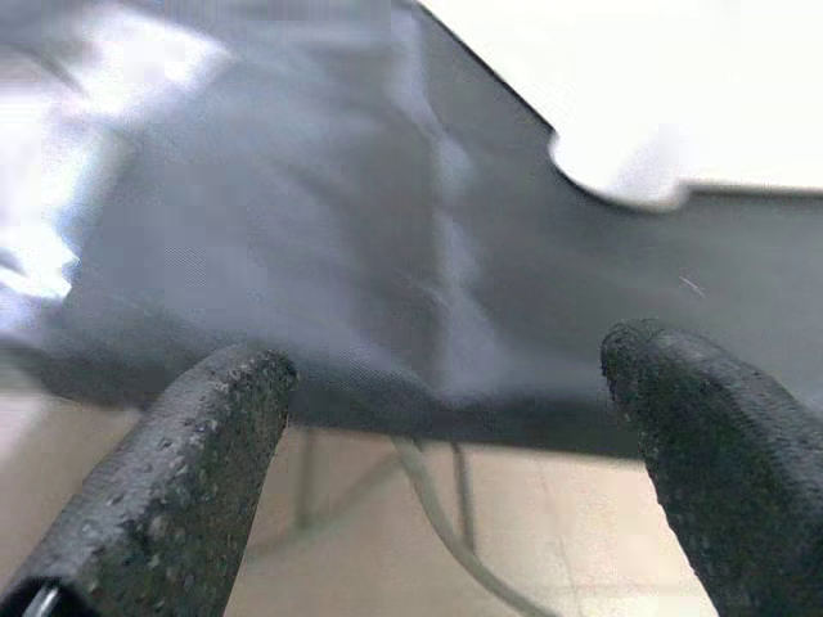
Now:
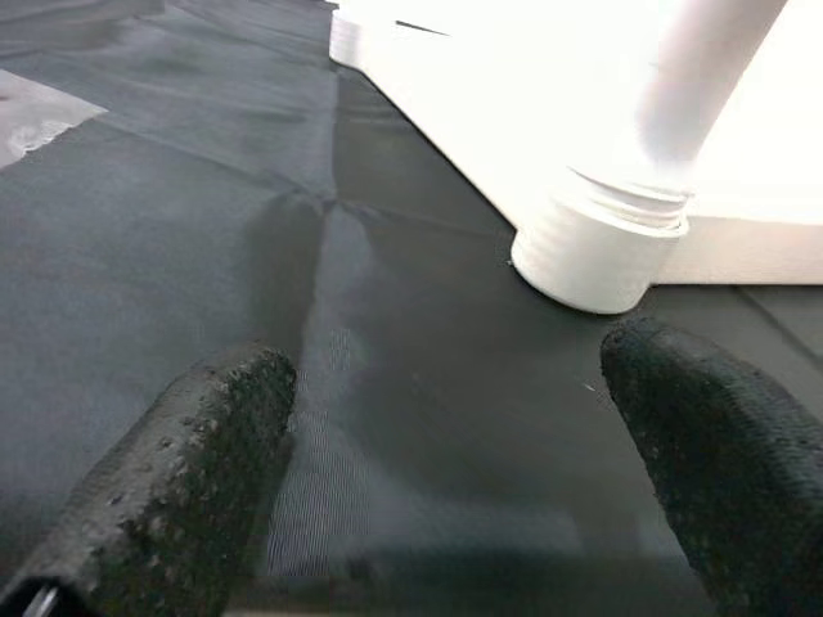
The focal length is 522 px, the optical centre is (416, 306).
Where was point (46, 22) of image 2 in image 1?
out of view
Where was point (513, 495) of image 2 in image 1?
hidden
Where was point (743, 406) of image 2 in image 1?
on the gripper
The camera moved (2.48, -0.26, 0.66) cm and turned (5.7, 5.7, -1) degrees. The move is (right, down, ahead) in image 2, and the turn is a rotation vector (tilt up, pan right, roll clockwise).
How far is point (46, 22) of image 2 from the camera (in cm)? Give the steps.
Match in image 1: out of view, so can't triangulate
Depth ≈ 31.5 cm
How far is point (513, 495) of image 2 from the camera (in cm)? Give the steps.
Match in image 1: hidden, so can't triangulate
Depth ≈ 12.8 cm
